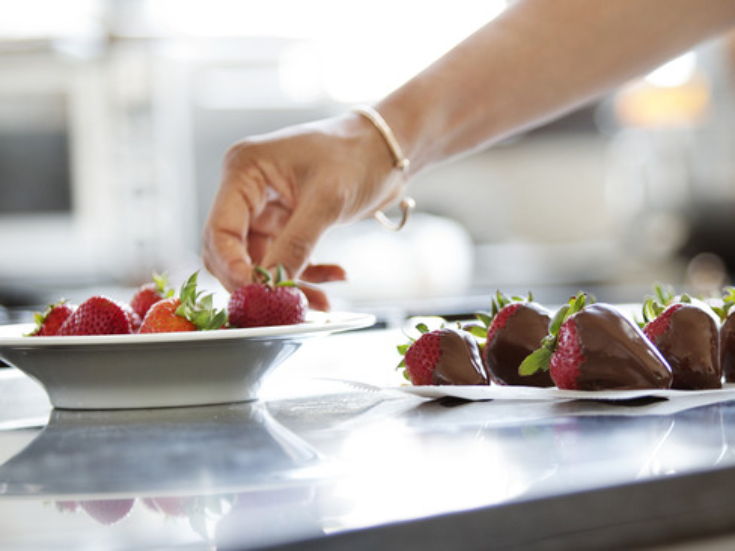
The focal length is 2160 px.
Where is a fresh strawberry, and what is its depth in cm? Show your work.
Pixel: (597, 351)
Edges: (545, 339), (672, 372)
Size in the image = sqrt((672 - 545)^2 + (372 - 339)^2) = 131 px
Physical size ≈ 4.8 cm
Depth = focal length * physical size / size in the image = 2160 * 4.8 / 131 = 79.1 cm
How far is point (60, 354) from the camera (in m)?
0.824
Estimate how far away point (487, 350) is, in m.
0.835
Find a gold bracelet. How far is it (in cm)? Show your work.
Pixel: (395, 166)
Edges: (372, 107), (402, 228)
Size in the image = sqrt((402 - 372)^2 + (228 - 107)^2) = 125 px
Physical size ≈ 5.5 cm
Depth = focal length * physical size / size in the image = 2160 * 5.5 / 125 = 95.0 cm
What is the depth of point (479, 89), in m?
0.980
